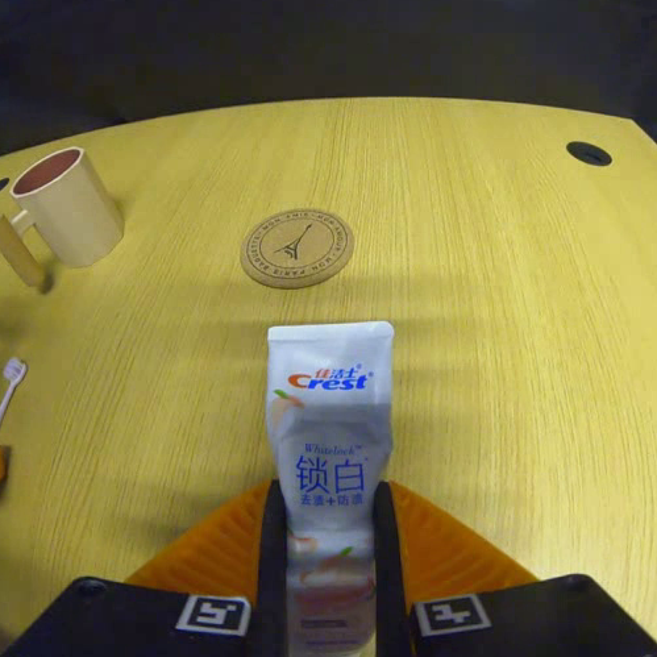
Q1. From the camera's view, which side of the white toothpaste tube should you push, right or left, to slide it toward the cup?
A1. right

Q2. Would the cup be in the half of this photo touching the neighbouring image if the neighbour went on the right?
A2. no

